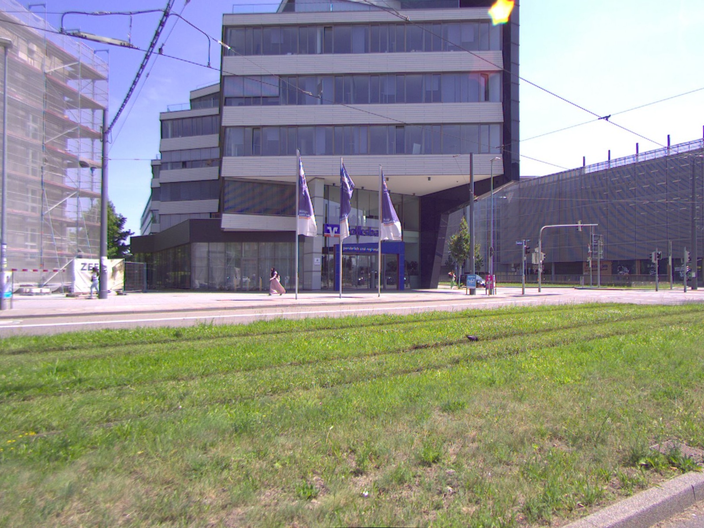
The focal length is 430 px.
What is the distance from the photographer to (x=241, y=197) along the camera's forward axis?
3364cm

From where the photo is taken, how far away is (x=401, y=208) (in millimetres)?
42595

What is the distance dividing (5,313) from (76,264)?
36.7 feet

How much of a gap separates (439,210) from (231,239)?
17.6 m

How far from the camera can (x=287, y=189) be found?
114 feet

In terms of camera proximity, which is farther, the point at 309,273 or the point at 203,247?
the point at 203,247

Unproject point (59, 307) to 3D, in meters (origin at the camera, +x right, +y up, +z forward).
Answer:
(-9.65, -1.38, 14.94)

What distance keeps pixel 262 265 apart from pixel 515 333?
93.7ft

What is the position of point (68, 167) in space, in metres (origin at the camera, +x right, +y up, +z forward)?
(-17.71, 5.78, 28.30)

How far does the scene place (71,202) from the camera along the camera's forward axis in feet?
93.6

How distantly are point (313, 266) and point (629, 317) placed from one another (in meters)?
23.7

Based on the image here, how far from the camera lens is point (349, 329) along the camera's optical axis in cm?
1032

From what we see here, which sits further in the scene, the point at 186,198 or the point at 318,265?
the point at 186,198

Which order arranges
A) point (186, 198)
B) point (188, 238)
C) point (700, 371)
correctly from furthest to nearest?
point (186, 198)
point (188, 238)
point (700, 371)

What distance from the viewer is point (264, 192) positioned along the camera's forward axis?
34.2m

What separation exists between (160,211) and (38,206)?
25.4m

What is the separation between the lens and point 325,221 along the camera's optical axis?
35470 millimetres

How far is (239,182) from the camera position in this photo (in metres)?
33.7

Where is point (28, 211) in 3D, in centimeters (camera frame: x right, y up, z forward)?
(-1823, 283, 2567)

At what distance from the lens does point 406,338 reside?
28.2 ft

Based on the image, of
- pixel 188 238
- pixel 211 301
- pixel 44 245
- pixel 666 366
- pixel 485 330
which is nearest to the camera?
pixel 666 366

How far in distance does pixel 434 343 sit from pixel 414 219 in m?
33.3
